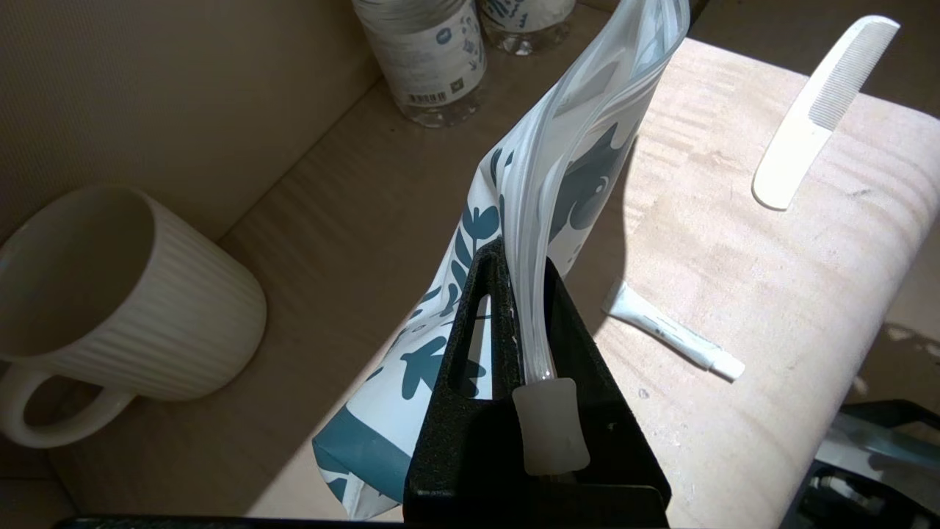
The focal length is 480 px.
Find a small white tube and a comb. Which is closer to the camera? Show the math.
Small white tube: pixel (672, 335), depth ≈ 23.6 cm
Comb: pixel (823, 109), depth ≈ 28.4 cm
Compare the depths: 23.6 < 28.4
Closer: small white tube
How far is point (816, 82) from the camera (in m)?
0.29
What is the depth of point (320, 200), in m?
0.33
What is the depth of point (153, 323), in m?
0.21
